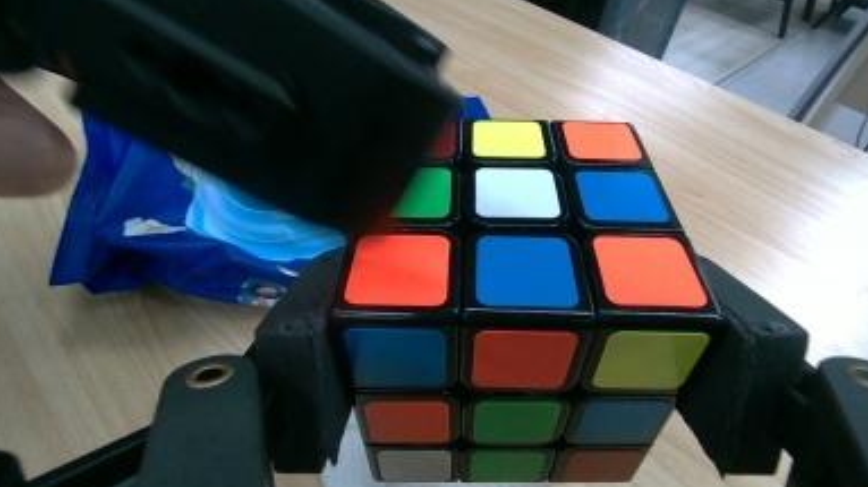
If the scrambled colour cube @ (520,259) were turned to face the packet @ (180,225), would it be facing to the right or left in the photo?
left
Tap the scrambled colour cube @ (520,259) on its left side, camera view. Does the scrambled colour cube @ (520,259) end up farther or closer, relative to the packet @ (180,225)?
farther
